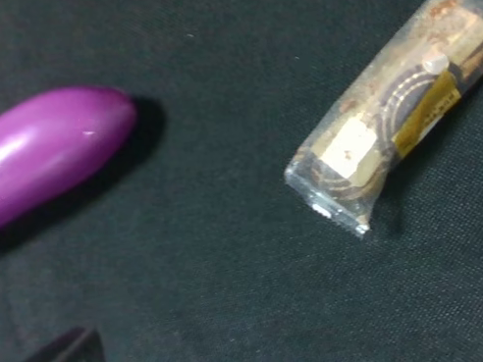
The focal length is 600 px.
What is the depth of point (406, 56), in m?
0.28
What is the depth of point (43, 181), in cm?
31.5
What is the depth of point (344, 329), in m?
0.31
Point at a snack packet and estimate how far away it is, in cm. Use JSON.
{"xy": [407, 104], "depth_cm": 27.8}
